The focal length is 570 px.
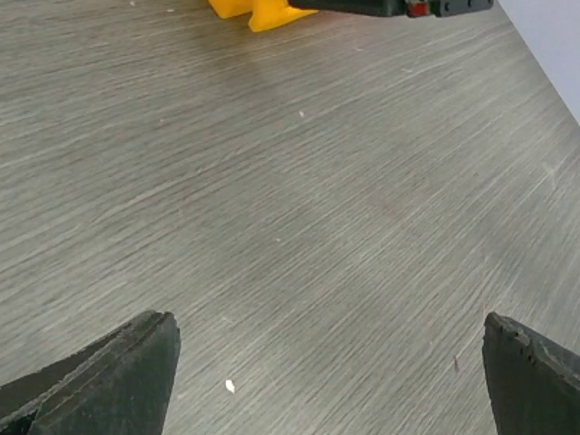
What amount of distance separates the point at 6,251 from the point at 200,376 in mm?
89

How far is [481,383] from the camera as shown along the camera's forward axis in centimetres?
33.1

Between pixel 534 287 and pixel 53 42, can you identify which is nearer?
pixel 53 42

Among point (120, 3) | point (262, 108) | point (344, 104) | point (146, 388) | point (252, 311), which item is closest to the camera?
point (146, 388)

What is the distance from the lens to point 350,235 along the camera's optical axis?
324 mm

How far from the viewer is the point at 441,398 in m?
0.308

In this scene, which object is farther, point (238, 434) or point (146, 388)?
point (238, 434)

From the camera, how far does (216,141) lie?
300 mm

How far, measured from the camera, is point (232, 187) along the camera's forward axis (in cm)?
29.2

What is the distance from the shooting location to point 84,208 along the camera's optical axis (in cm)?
24.4

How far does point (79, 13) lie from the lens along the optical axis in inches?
11.31

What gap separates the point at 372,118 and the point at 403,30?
0.117m

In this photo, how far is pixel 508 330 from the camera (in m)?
0.124

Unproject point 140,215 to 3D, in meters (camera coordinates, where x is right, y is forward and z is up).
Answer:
(-0.066, 0.257, 0.001)

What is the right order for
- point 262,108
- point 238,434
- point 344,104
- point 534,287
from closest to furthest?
point 238,434
point 262,108
point 344,104
point 534,287

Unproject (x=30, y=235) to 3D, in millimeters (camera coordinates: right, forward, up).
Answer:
(-100, 227, -7)

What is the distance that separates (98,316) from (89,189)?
0.184 feet

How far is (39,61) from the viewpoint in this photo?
0.264 m

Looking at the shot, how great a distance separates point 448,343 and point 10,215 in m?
0.240

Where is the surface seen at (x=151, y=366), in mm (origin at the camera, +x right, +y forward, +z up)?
(-31, 130, -34)

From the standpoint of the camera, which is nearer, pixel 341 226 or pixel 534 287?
pixel 341 226

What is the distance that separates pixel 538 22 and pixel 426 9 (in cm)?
45.7

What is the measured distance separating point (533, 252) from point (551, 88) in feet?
0.810
